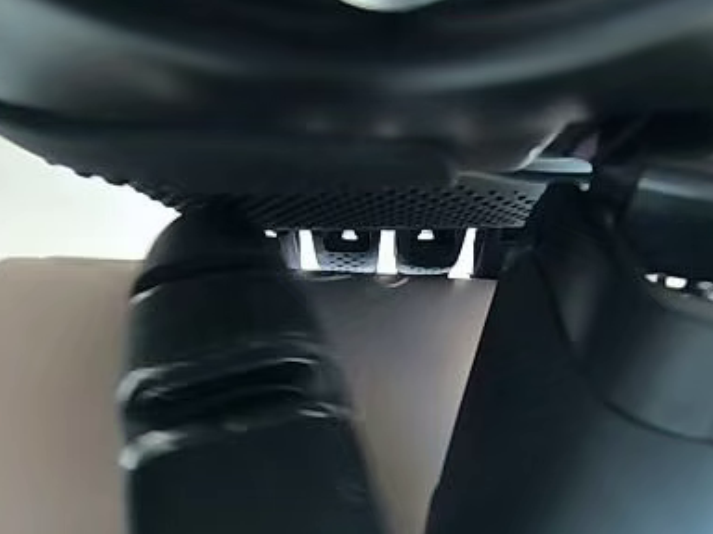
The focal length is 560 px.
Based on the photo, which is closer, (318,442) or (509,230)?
(318,442)

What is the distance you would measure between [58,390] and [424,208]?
0.211 feet

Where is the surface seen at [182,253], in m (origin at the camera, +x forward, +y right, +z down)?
(0.079, -0.024, -0.002)

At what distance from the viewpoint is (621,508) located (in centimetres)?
5.7

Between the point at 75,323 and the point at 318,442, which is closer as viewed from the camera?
the point at 318,442

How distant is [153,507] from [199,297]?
1.04 inches

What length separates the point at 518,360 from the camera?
6.4cm

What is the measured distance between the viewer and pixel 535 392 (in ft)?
0.201

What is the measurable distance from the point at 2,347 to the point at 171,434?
4.6 cm

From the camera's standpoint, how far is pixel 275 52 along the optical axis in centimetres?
5.0

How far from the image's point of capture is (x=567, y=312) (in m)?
0.059

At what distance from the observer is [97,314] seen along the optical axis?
97mm

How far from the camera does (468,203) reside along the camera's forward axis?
7.9 cm

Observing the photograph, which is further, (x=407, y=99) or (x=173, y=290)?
(x=173, y=290)

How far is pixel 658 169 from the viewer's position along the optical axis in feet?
0.179

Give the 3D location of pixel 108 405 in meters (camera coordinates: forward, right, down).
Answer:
(0.092, -0.040, 0.023)
